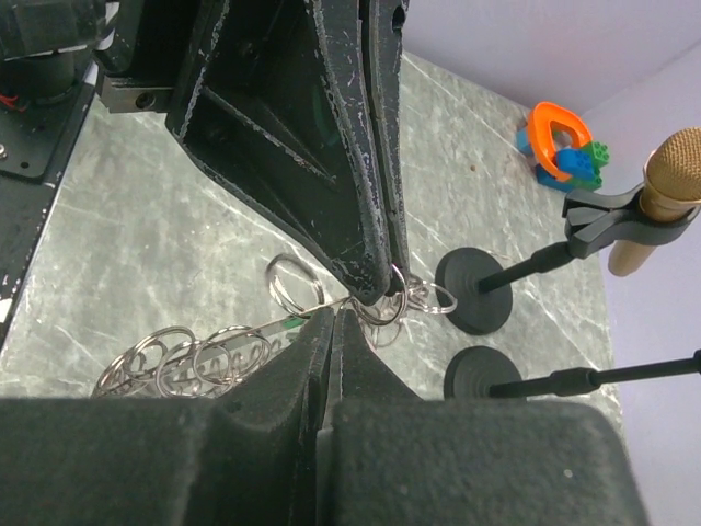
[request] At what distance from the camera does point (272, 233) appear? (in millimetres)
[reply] approx. 494 millimetres
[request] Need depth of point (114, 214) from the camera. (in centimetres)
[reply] approx. 43.1 centimetres
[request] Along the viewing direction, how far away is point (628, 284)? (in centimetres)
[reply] approx. 68.2 centimetres
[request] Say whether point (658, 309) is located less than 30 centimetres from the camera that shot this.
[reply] no
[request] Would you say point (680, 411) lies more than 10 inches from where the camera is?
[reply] yes
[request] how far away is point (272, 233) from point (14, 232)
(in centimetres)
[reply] approx. 22.2 centimetres
